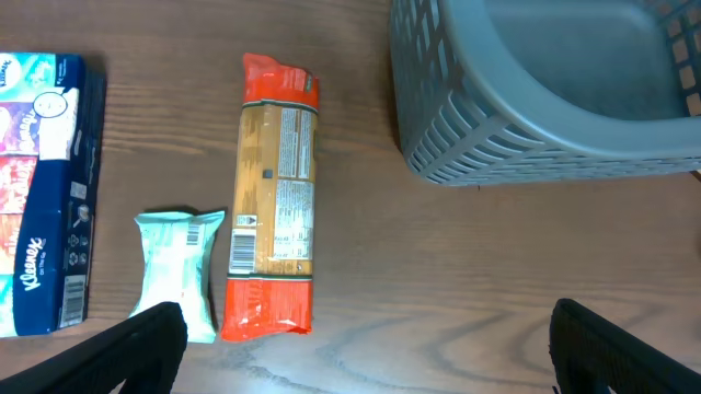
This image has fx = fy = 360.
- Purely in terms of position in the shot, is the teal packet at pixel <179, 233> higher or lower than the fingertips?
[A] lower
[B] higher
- B
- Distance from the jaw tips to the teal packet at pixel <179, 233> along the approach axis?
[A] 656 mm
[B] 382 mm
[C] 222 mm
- C
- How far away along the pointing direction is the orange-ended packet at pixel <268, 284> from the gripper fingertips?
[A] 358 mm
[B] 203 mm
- B
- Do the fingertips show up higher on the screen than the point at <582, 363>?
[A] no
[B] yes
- B
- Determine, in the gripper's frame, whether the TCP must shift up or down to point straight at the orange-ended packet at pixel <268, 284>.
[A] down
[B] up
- A
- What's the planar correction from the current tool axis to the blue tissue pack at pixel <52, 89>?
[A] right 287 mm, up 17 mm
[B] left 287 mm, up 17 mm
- B
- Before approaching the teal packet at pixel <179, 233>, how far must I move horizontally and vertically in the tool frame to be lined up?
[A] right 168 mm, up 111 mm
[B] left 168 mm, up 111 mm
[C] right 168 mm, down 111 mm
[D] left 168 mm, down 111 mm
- D
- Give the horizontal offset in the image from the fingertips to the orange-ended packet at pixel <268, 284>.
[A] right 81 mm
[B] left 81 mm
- B
